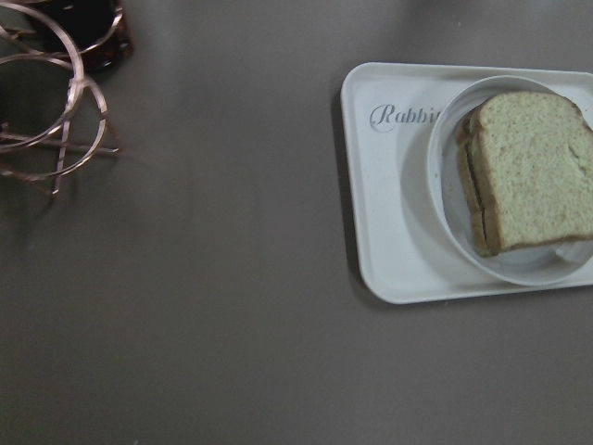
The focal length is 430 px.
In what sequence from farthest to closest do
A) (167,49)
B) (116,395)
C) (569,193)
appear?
(569,193)
(167,49)
(116,395)

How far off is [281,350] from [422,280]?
0.462 feet

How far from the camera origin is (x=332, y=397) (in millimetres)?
357

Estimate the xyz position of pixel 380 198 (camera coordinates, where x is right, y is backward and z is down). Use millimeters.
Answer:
(75, -388, -24)

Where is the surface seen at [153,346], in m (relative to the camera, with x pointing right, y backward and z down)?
(-0.110, -0.330, 0.093)

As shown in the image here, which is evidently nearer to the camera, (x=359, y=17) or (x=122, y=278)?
(x=122, y=278)

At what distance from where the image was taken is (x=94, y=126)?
34.1 centimetres

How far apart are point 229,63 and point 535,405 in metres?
0.417

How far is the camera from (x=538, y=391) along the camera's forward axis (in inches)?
15.86

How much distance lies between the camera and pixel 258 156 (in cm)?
36.9

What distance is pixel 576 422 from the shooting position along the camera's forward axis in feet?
1.340

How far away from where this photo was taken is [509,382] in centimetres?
39.7

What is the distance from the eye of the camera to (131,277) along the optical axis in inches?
13.12

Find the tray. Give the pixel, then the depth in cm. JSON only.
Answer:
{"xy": [380, 233], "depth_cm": 38.4}

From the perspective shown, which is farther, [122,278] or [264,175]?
[264,175]

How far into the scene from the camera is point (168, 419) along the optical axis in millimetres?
326

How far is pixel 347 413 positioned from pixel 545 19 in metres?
0.451

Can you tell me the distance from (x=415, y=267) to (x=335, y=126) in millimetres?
146
